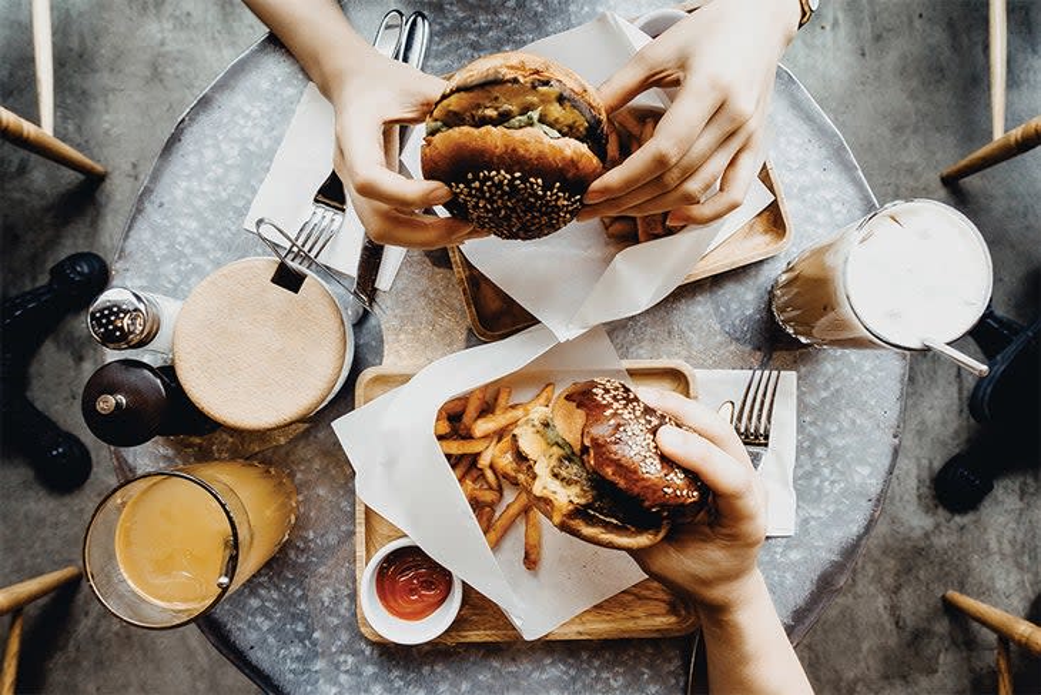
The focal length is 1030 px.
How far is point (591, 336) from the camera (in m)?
0.716
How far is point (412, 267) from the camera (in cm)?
74.5
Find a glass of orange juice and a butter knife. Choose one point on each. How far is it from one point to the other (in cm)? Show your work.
Glass of orange juice: at (186, 538), depth: about 69.3 cm
Butter knife: at (414, 59), depth: about 71.7 cm
Difference across the image: about 36.2 cm
Depth difference = 71.7 - 69.3 = 2.4 cm
Straight-line distance = sqrt(difference across the image^2 + depth difference^2) = sqrt(36.2^2 + 2.4^2) = 36.3 cm
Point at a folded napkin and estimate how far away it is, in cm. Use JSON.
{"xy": [304, 184], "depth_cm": 73.7}
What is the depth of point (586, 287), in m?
0.720
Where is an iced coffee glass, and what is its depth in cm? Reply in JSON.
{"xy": [890, 283], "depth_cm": 68.0}
